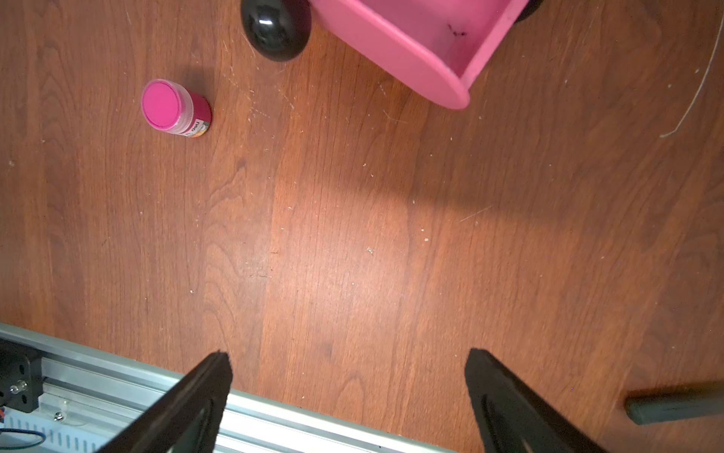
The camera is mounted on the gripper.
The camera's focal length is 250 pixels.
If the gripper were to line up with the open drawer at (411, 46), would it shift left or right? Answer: right
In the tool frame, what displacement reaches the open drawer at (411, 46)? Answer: right: 2.0cm, then up: 9.9cm, then forward: 4.2cm
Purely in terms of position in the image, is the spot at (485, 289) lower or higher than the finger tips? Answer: higher
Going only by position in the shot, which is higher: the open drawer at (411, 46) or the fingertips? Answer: the open drawer at (411, 46)
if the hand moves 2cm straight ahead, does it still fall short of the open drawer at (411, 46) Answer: yep
